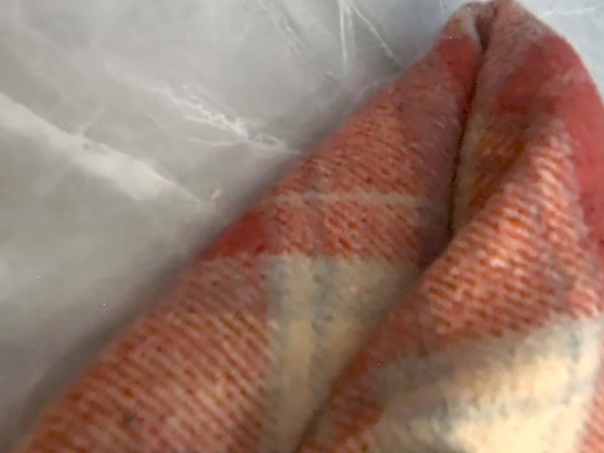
Query: If I'm looking through this camera, how far away is pixel (x=524, y=327)? [cm] Roughly is fine. Say it as you would aloud.
Result: ten centimetres
Query: What depth would a depth sensor at the camera report for pixel (x=245, y=352)? [cm] Roughly is fine. Say it as you would aloud.
Result: ten centimetres
Query: I'd like to know the distance between pixel (x=251, y=246) and pixel (x=524, y=327). [cm] Roughly is fine. Say it as you would aloud.
Result: five centimetres
Query: i need the depth for pixel (x=147, y=166)
[cm] Roughly is fine. Say it as you would aloud.
Result: eleven centimetres
